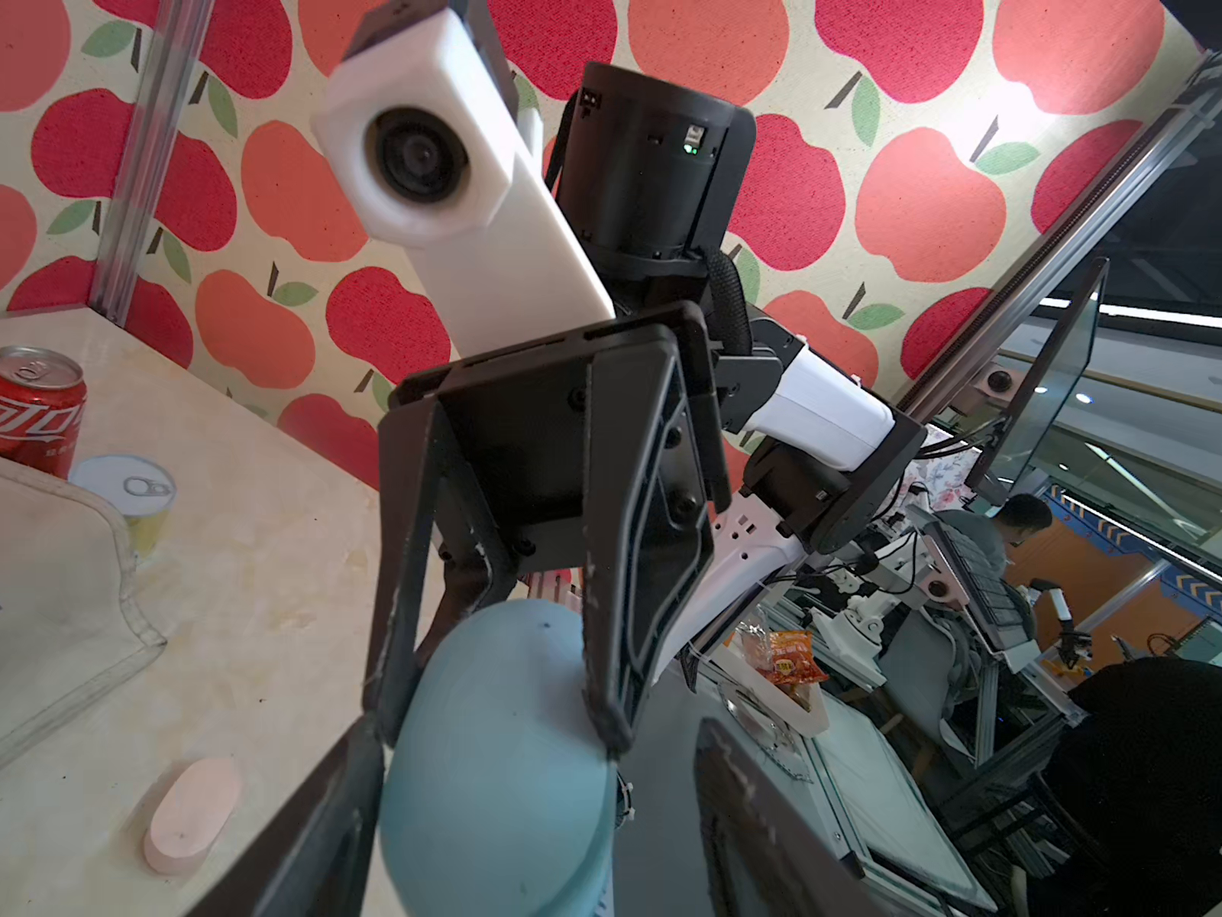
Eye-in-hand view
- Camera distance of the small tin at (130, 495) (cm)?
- 43.4 centimeters
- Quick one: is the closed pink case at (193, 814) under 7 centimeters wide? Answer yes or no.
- Yes
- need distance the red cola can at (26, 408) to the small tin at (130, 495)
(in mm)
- 92 millimeters
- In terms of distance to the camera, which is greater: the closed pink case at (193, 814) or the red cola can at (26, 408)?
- The red cola can
